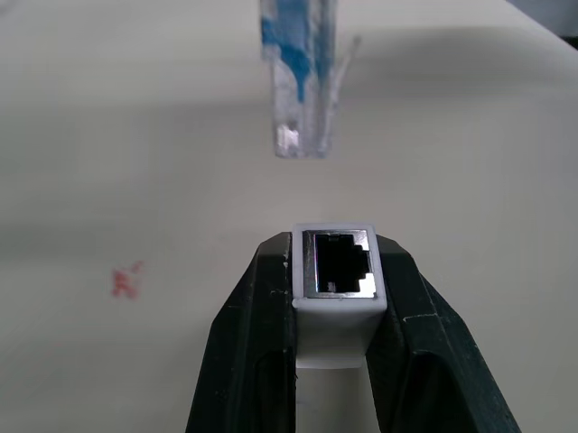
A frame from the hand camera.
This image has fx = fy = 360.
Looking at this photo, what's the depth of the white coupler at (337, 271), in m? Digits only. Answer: 0.073
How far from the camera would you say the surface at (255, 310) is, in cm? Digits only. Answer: 6.5
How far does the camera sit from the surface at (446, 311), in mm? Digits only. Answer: 66
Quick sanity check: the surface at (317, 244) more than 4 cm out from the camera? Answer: Yes.
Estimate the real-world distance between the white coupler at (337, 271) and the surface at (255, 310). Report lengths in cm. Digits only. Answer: 1.9
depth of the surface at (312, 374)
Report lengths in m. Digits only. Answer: 0.085
